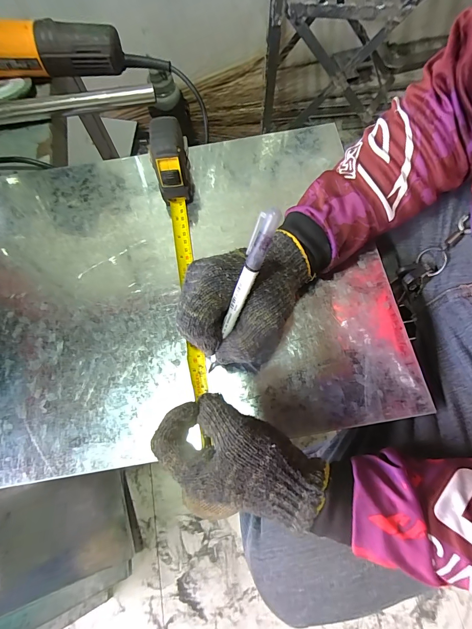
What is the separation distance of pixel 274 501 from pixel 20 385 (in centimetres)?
25.6

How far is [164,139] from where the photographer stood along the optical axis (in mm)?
323

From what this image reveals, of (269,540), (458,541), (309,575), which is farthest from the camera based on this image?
(269,540)

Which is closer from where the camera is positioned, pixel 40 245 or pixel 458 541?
pixel 458 541

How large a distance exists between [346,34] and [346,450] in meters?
1.39

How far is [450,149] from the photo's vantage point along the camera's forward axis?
0.28 m

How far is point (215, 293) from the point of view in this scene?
0.800 feet

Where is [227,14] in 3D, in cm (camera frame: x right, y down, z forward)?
(-2.7, -96.8, 103.6)

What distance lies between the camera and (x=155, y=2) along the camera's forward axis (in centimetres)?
93.3

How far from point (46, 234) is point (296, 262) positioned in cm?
28.7

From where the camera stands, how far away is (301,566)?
0.885 feet

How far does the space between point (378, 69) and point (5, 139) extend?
1.25 m

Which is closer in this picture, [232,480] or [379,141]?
[232,480]

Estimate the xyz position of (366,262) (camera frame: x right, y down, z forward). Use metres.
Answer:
(0.142, -0.057, 0.348)

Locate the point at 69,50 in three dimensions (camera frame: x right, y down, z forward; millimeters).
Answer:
(-220, -350, 425)

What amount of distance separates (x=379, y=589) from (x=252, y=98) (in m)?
1.17

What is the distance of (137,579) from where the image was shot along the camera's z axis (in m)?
0.69

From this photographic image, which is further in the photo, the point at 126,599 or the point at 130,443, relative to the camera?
the point at 126,599

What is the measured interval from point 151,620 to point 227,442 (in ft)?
2.29

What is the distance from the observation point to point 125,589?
683 millimetres

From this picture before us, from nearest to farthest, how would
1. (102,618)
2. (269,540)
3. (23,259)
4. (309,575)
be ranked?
(309,575) < (269,540) < (23,259) < (102,618)

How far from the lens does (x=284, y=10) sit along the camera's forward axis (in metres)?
0.68

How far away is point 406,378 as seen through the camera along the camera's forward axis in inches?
12.01
